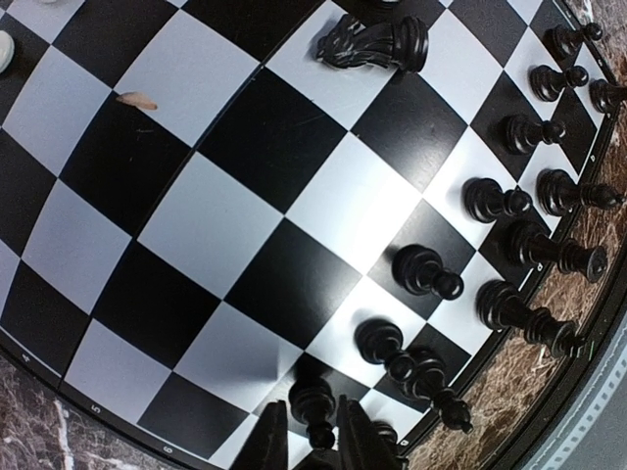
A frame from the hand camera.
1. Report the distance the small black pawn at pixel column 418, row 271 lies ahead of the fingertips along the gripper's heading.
24 mm
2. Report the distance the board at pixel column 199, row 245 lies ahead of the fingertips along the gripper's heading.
22 mm
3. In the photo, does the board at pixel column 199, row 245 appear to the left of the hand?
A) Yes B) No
A) Yes
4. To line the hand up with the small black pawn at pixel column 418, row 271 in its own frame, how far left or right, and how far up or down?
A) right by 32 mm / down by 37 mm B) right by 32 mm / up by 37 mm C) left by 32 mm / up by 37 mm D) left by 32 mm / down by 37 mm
B) right by 32 mm / up by 37 mm
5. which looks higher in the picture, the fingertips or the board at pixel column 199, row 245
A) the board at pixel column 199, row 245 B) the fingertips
A) the board at pixel column 199, row 245
